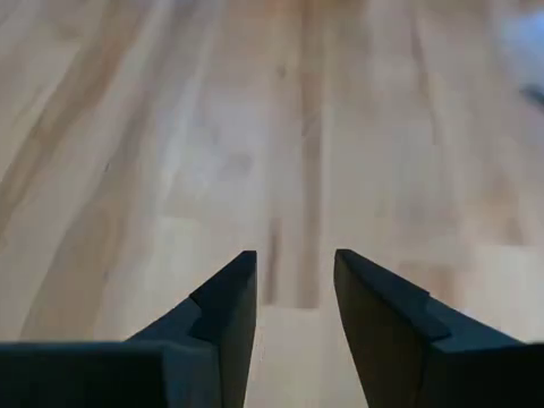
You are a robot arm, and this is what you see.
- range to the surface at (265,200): 21.4 cm
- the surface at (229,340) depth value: 5.9 cm
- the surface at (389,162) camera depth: 24.3 cm
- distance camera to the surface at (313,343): 17.4 cm
